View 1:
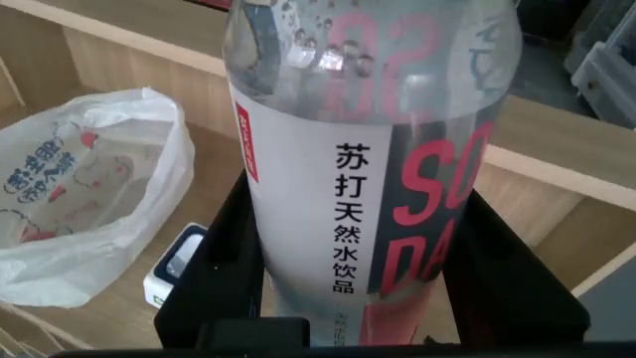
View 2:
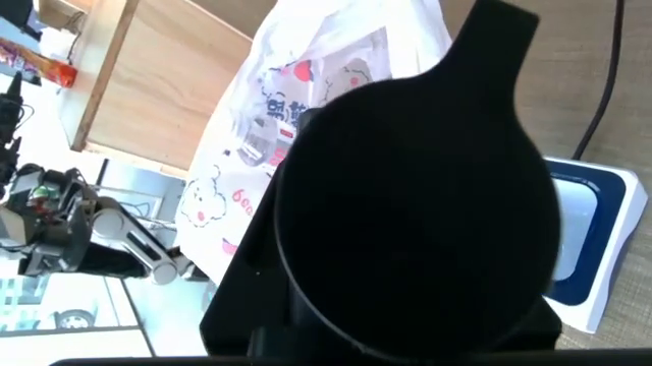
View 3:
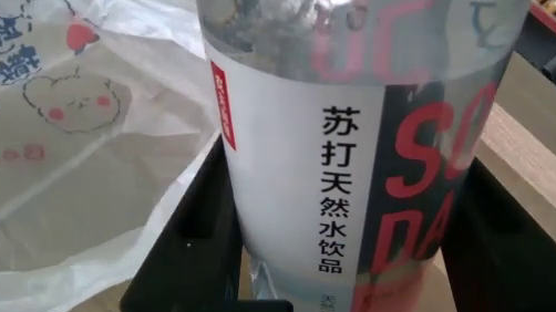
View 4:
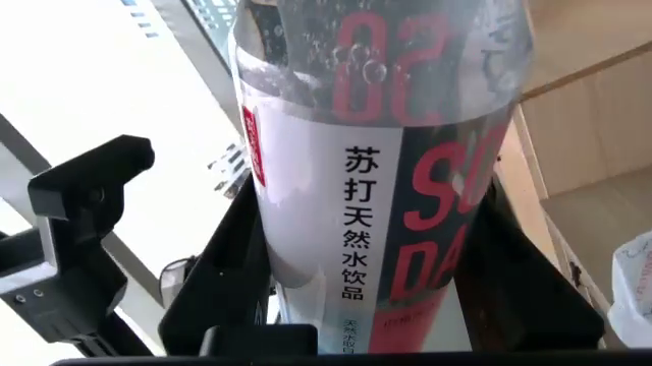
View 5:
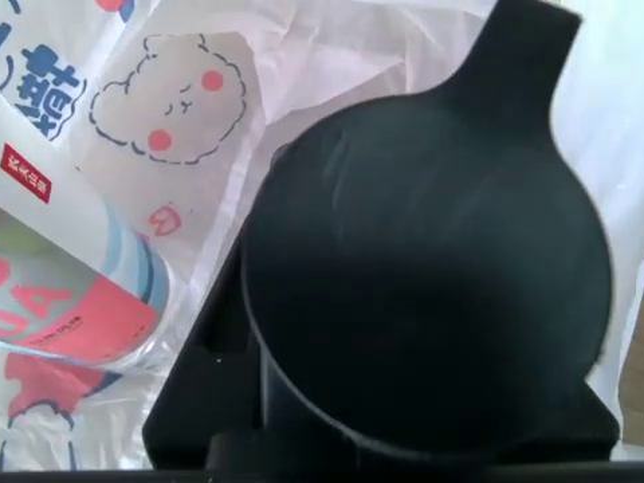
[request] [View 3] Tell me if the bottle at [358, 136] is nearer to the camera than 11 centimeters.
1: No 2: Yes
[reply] 2
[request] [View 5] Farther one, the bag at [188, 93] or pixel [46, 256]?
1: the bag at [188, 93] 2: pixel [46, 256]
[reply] 1
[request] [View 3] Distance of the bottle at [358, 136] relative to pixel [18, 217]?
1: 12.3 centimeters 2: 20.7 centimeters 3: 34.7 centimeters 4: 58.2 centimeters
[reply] 3
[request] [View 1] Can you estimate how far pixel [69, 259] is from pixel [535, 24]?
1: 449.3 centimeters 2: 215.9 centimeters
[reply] 1
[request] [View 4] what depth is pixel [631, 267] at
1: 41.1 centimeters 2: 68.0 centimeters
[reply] 1
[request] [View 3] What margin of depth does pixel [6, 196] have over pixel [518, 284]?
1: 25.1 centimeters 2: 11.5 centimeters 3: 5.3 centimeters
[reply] 1
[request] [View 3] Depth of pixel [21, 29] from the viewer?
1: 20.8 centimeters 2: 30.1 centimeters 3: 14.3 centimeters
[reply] 2
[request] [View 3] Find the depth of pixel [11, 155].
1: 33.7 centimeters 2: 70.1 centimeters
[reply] 1
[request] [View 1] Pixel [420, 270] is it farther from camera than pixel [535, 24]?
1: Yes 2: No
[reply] 2
